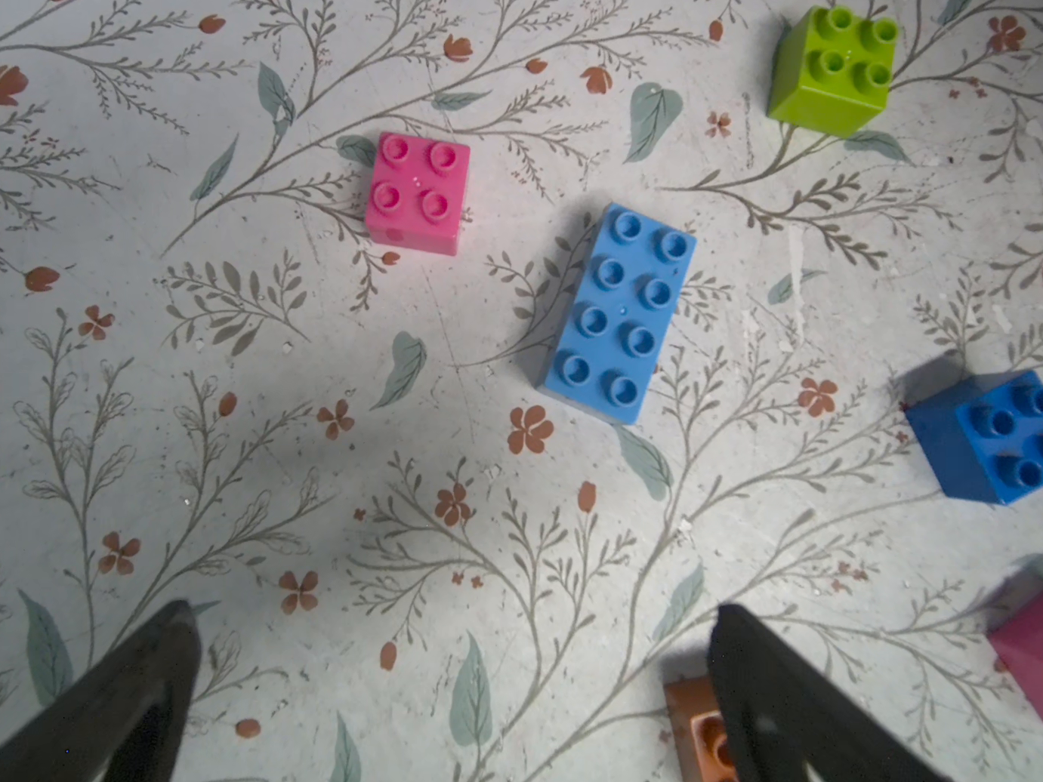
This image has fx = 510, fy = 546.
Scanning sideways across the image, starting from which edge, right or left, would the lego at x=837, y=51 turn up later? left
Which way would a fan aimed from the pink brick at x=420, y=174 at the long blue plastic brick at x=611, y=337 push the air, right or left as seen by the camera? right
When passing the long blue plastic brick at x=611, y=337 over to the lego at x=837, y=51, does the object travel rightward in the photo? yes
